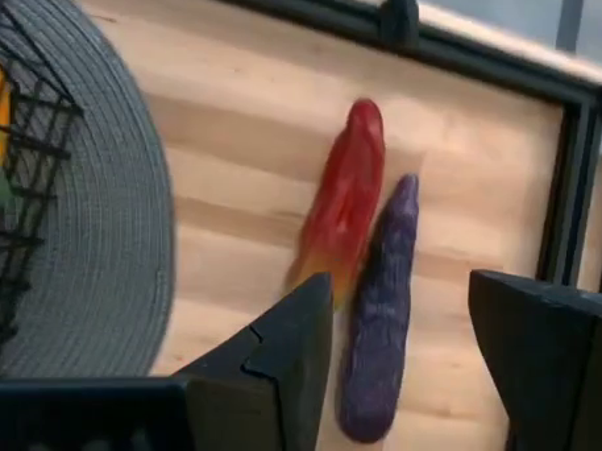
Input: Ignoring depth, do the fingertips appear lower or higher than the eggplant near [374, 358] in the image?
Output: higher
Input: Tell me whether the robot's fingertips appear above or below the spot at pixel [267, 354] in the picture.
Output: above
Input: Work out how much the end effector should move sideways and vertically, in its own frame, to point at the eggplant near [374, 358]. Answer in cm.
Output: 0.5 cm left / 10.9 cm down
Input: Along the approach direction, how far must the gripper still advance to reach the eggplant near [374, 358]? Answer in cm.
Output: 10.7 cm
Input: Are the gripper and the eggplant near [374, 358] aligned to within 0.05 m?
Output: no
